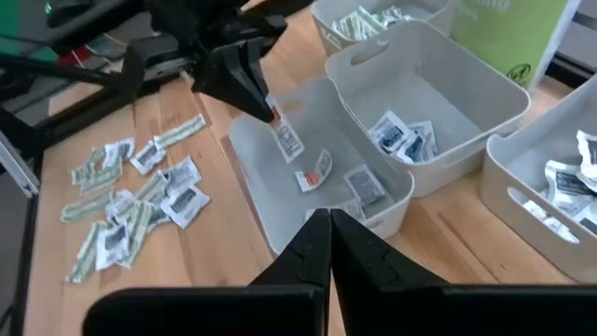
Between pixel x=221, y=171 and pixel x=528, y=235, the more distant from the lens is pixel x=221, y=171.
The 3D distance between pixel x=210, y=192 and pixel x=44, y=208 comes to 0.299 m.
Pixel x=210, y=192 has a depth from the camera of 0.414 m.
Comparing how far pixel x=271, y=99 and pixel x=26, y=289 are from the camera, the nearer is pixel x=271, y=99.
